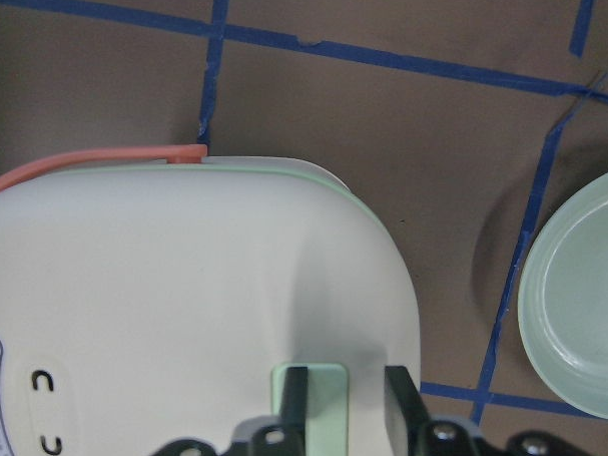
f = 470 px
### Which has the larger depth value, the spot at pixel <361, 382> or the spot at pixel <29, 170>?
The spot at pixel <29, 170>

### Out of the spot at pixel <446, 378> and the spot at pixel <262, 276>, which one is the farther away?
The spot at pixel <446, 378>

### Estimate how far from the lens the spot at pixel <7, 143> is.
13 in

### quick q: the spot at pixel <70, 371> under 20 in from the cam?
Yes

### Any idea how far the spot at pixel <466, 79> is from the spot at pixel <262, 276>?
9 in

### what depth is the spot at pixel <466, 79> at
13 in

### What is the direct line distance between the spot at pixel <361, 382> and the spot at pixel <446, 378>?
9 in

